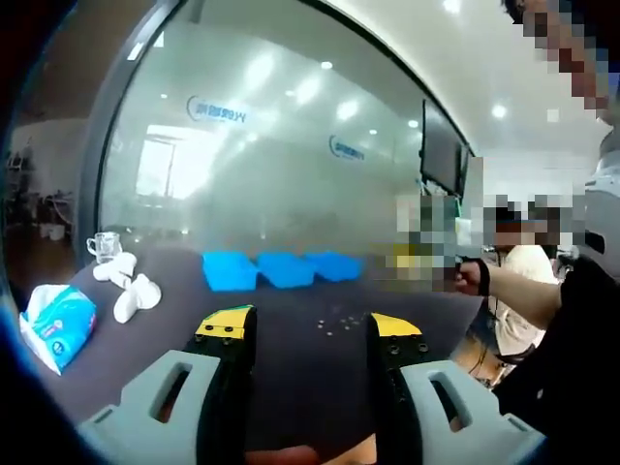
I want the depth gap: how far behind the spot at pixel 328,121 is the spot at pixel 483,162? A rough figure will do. Just about 1.73 m.
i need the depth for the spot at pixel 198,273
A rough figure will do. It's roughly 0.49 m from the lens.
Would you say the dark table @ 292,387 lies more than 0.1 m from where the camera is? Yes
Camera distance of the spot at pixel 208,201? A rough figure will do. Around 0.65 m.
